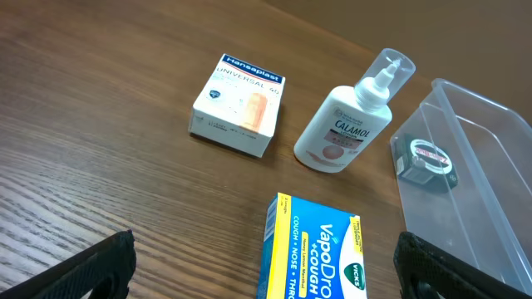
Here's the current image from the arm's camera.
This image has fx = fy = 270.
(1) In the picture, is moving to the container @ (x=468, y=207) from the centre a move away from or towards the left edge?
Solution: away from
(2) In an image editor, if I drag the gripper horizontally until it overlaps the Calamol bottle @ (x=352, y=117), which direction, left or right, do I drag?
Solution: right
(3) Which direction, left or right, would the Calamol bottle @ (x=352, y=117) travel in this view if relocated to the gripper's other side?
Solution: left
